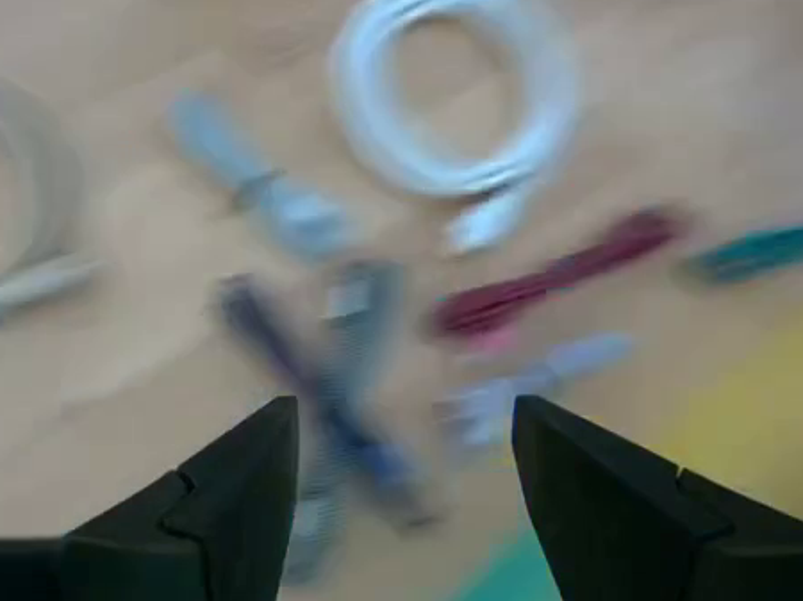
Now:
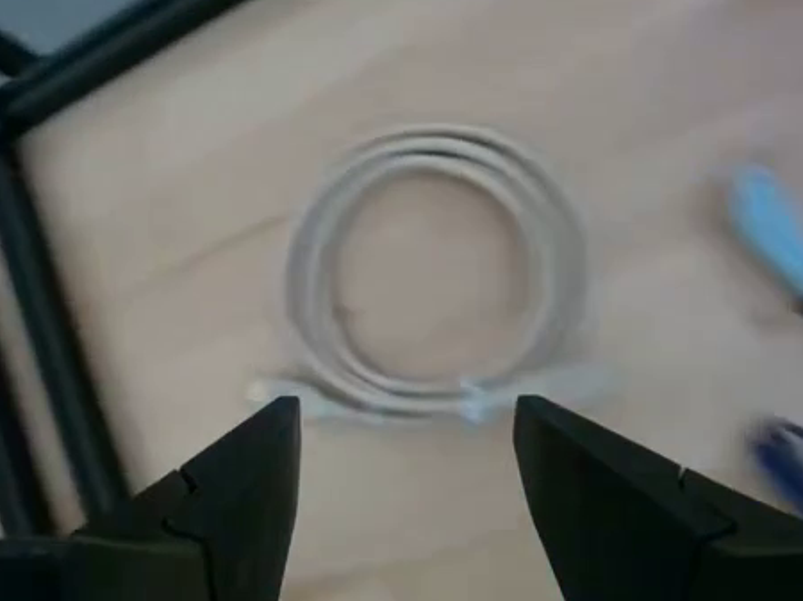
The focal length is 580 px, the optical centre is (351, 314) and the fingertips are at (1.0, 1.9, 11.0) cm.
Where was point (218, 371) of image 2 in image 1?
out of view
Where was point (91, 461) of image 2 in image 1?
out of view
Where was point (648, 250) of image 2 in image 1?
[121, 169]
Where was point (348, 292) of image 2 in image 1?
out of view
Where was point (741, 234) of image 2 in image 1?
[189, 152]
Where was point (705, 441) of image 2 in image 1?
[188, 307]
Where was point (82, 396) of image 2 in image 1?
out of view
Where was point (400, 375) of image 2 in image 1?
out of view
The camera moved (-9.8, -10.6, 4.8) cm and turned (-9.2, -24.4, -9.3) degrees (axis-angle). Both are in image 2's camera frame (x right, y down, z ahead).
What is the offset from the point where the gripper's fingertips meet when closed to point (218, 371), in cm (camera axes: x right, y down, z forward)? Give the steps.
Same point in image 1: out of view, so can't triangulate
Depth by eye: about 30.6 cm
Right of the camera = (x - centre x) * depth / focal length = (218 - 351) * 30.6 / 580 = -7.0 cm
Down from the camera = (y - centre y) * depth / focal length = (371 - 314) * 30.6 / 580 = 3.0 cm
From the fingertips = (right, down, depth) - fingertips = (-7.0, 3.0, 30.6) - (1.0, 1.9, 11.0) = (-8.0, 1.1, 19.6) cm
Between the fingers? no
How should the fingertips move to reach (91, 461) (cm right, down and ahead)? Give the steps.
Same point in image 1: out of view, so can't triangulate
Depth by eye: about 31.0 cm
Right of the camera = (x - centre x) * depth / focal length = (91 - 351) * 31.0 / 580 = -13.9 cm
Down from the camera = (y - centre y) * depth / focal length = (461 - 314) * 31.0 / 580 = 7.9 cm
From the fingertips = (right, down, depth) - fingertips = (-13.9, 7.9, 31.0) - (1.0, 1.9, 11.0) = (-14.9, 6.0, 20.0) cm
Between the fingers? no
